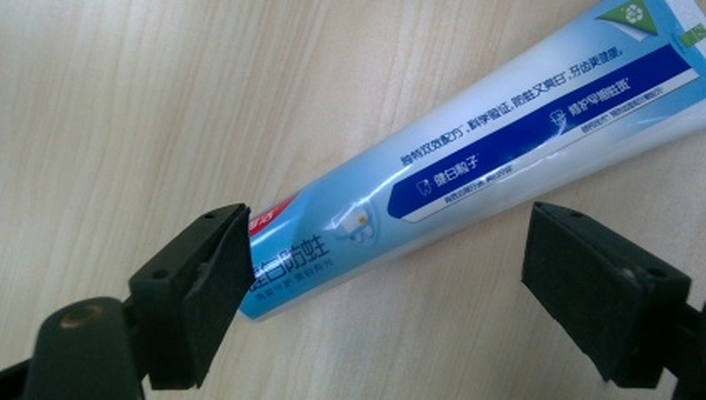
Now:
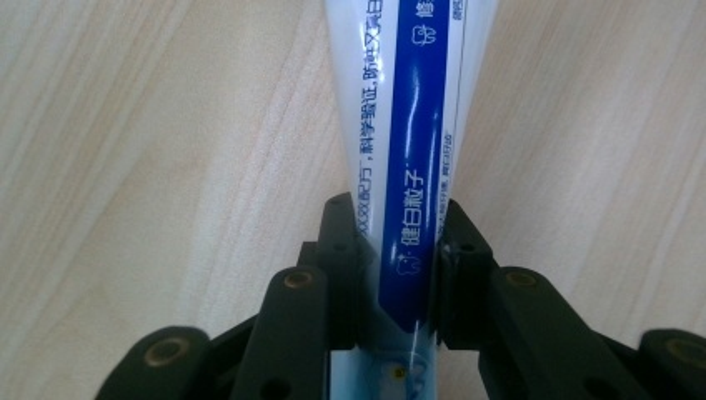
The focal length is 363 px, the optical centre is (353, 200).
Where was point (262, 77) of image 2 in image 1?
[376, 81]
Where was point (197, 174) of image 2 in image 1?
[336, 163]
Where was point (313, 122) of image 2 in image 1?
[421, 109]
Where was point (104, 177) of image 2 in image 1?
[272, 175]
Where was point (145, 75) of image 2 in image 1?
[292, 97]
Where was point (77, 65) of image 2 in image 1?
[248, 99]
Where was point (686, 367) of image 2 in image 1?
on the gripper
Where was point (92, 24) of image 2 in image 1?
[255, 68]
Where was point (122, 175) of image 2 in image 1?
[284, 172]
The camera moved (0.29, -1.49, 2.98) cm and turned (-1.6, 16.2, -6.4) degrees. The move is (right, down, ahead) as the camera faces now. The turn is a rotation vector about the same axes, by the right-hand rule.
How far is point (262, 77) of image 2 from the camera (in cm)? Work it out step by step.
Match in image 1: (376, 81)
Lens distortion: small
Without the rotation = (376, 81) rotated by (1.6, -16.2, 6.4) degrees = (286, 65)
Disparity in x = 286 - 262 = 24 px
Pixels from centre = 286 - 353 = -67 px
Depth = (focal length * move right - pixels from centre * move ahead) / disparity = (363 * 0.29 - (-67) * 2.98) / 24 = (105.27 - (-199.66)) / 24 = 304.93 / 24 = 12.7 cm
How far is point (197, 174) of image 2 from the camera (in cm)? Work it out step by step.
Match in image 1: (336, 163)
Lens distortion: small
Without the rotation = (336, 163) rotated by (1.6, -16.2, 6.4) degrees = (234, 143)
Disparity in x = 234 - 197 = 37 px
Pixels from centre = 234 - 353 = -119 px
Depth = (focal length * move right - pixels from centre * move ahead) / disparity = (363 * 0.29 - (-119) * 2.98) / 37 = (105.27 - (-354.62)) / 37 = 459.89 / 37 = 12.4 cm
